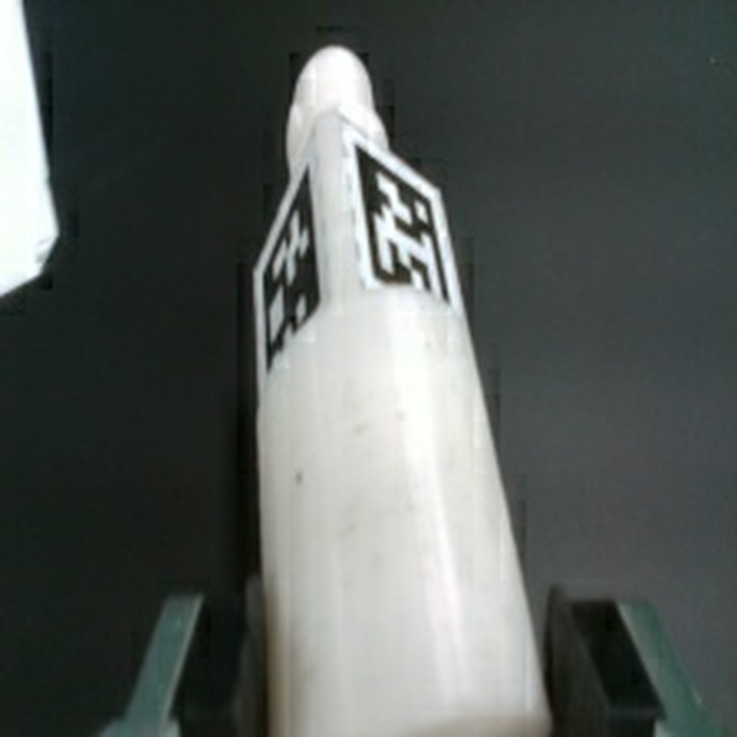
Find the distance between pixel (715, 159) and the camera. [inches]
Maybe 6 inches.

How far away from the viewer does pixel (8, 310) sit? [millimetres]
I'd say 133 millimetres.

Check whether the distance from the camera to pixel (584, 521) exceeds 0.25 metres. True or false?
false

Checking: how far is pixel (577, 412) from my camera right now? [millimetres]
Roughly 127 millimetres from the viewpoint.

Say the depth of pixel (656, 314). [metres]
Somewhere near 0.14 metres.

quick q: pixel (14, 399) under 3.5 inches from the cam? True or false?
false

